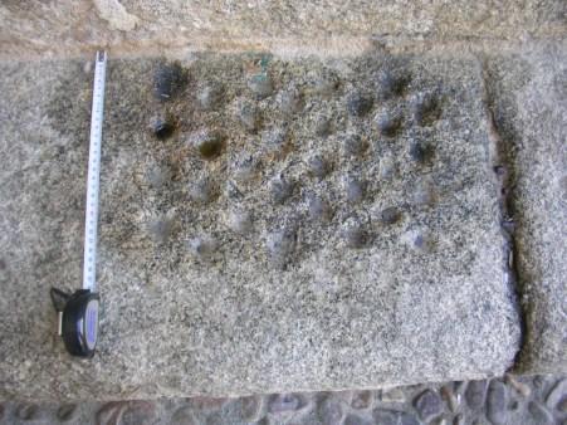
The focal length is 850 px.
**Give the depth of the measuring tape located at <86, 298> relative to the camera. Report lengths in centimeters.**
87.7cm

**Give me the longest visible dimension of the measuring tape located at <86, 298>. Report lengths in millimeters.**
310mm

